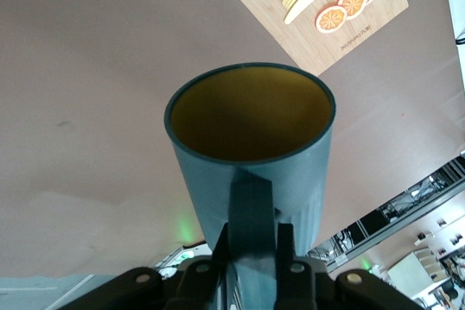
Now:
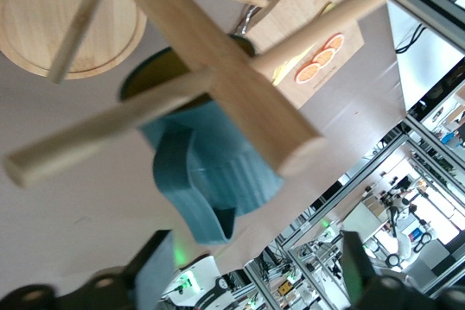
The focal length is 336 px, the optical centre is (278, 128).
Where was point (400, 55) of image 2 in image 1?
[462, 48]
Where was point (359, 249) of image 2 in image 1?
on the gripper
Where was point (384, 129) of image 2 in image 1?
[442, 155]
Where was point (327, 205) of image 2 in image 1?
[368, 240]
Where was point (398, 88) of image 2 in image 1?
[460, 100]
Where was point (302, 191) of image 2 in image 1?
[333, 203]
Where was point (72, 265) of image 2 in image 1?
[55, 181]
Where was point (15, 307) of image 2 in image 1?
on the gripper
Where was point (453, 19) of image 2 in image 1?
out of view
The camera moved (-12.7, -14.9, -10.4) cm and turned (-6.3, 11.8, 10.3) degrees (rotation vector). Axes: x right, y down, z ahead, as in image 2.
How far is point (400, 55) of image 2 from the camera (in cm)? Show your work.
Same point in image 1: (462, 48)
Lens distortion: small
With the camera's turn undone = (462, 48) rotated by (6.3, -11.8, -10.3) degrees = (366, -9)
Disparity in y = -9 - 55 = -64 px
Pixels from centre = -9 - 128 = -137 px
Depth = (focal length * move down - pixels from centre * move ahead) / disparity = (336 * (-14.9) - (-137) * (-10.4)) / (-64) = (-5006.4 - 1424.8) / (-64) = -6431.2 / (-64) = 100.5 cm
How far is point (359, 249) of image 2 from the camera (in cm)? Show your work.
Same point in image 1: it moves with the camera, so can't triangulate
Depth by eye ~ 13.3 cm
